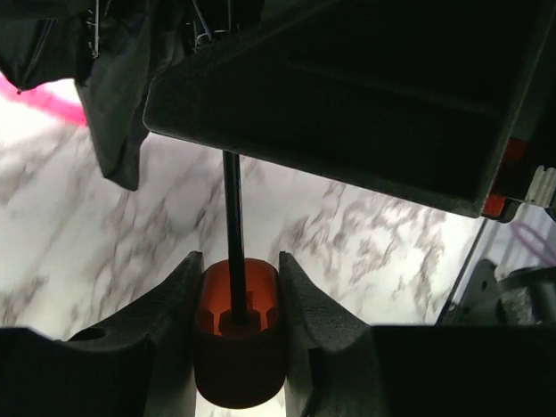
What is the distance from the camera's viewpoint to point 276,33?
9.1 cm

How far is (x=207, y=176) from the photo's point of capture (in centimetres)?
49.2

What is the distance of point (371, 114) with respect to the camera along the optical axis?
0.094 metres

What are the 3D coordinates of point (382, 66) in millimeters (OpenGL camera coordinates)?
(25, 33, -92)

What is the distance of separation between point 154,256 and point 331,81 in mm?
378

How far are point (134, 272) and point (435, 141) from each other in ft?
1.264

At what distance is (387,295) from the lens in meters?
0.485

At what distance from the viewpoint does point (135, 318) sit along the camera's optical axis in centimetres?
8.1

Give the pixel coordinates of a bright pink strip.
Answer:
(27, 93)

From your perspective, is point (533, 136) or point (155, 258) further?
point (155, 258)

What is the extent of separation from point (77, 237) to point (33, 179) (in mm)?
91

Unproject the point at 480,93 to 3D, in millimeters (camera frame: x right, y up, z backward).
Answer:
(46, 26, -90)

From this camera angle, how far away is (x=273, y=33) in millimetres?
91

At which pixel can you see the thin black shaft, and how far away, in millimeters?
[233, 216], 115 millimeters

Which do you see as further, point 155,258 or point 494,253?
point 494,253

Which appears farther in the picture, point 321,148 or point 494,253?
point 494,253

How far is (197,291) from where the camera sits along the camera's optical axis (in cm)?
11.1

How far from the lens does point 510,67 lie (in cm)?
8.8

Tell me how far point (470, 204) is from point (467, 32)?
0.039 metres
